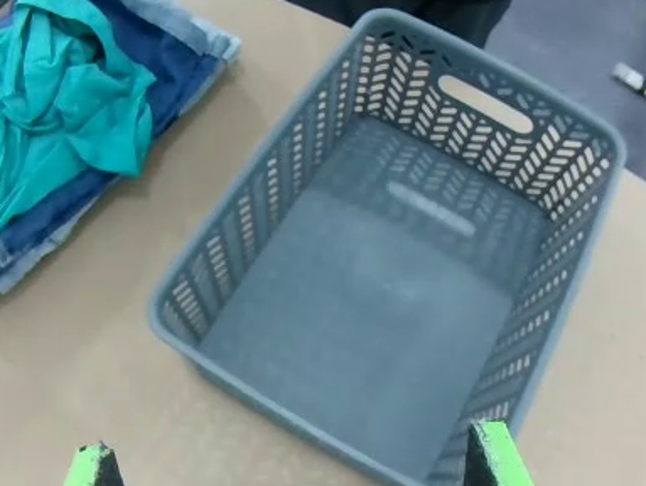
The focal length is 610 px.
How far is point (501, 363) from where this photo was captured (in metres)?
0.424

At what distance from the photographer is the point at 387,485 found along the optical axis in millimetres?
426

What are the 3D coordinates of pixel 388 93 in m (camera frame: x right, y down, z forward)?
(0.057, -0.131, 0.527)

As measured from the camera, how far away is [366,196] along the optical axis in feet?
1.718

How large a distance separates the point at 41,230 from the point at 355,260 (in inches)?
9.77

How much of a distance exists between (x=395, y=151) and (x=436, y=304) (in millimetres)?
147

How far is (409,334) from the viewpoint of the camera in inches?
18.70

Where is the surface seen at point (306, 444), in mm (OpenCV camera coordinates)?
(-12, 148, 437)

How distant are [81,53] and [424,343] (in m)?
0.355

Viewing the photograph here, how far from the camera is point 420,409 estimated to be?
1.479 feet

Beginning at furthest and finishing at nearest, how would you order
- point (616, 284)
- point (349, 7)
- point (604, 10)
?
point (604, 10)
point (349, 7)
point (616, 284)

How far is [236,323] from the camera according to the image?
0.467m

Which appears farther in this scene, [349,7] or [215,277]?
[349,7]

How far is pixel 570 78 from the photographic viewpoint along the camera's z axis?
1800 millimetres

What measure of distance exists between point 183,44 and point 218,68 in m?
0.041

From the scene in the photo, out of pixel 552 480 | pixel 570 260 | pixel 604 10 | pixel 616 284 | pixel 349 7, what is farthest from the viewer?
pixel 604 10

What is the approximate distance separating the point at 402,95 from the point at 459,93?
2.89 inches

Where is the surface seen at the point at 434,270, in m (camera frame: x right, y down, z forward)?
(0.091, 0.022, 0.499)

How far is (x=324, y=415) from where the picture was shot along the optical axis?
0.442 meters

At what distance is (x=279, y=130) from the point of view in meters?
0.400

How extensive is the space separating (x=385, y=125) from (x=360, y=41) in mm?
117

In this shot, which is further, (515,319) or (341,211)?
(341,211)

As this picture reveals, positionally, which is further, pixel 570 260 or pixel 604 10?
pixel 604 10
